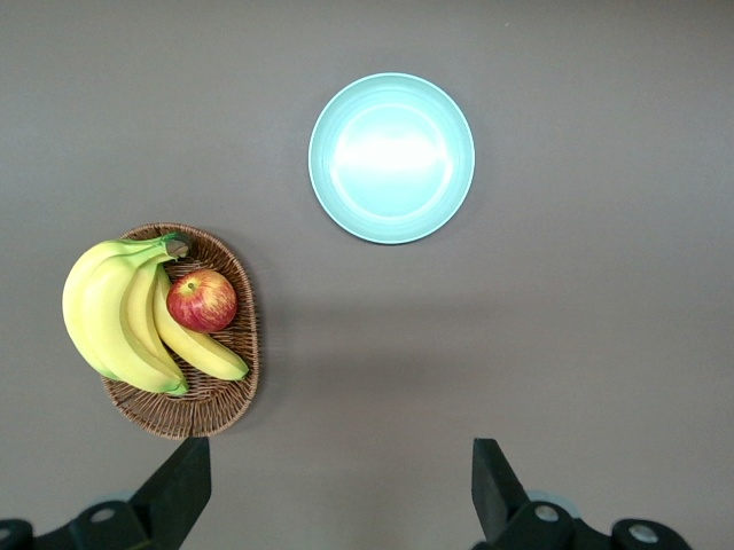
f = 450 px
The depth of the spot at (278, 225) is 56.3 cm.
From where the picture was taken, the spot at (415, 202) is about 54.9 cm away.
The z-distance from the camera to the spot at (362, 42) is 53.1 cm.
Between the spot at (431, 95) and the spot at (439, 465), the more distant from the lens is the spot at (439, 465).
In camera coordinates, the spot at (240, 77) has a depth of 53.7 cm.
